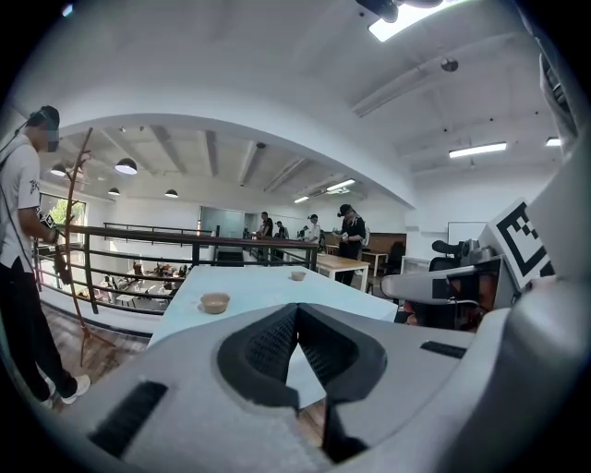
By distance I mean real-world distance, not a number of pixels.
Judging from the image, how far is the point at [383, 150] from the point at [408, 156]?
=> Approximately 110.4 cm.
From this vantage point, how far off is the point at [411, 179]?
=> It's about 306.8 cm away.
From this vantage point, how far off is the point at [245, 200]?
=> The depth is 580.9 cm.
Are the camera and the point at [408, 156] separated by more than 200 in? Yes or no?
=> no
